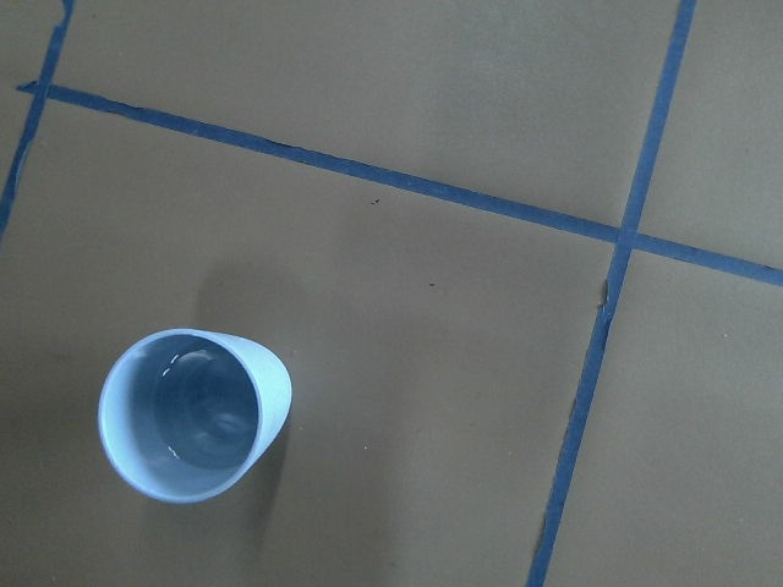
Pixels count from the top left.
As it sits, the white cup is 10.4 cm tall.
